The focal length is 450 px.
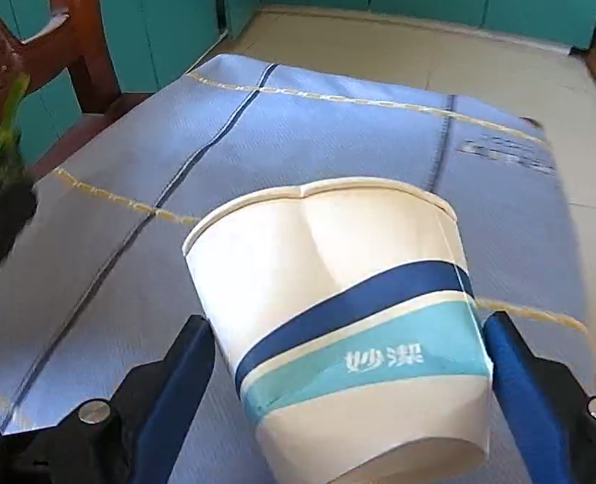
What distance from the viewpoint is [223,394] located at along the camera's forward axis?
0.196 m

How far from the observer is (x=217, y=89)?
37.6 centimetres

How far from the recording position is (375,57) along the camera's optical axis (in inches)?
50.82

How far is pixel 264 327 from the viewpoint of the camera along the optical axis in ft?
0.359

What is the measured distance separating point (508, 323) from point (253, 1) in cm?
163.8

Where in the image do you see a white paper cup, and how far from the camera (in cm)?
(343, 316), 10.5 cm

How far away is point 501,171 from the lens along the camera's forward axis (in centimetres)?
27.7

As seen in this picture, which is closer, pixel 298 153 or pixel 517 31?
pixel 298 153

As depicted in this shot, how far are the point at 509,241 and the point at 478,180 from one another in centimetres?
5.2

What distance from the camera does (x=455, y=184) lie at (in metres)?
0.273

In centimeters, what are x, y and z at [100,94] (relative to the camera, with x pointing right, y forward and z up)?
(-18.7, 37.3, 13.2)

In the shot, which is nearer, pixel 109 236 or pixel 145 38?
pixel 109 236

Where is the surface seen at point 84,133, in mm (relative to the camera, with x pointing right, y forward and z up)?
(-196, 365, 93)

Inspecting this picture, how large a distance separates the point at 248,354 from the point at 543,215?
223 millimetres

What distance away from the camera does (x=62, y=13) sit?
31.2 cm

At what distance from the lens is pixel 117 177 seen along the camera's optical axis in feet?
0.997

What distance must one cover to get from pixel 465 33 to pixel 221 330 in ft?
5.342

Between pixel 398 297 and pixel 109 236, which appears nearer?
pixel 398 297
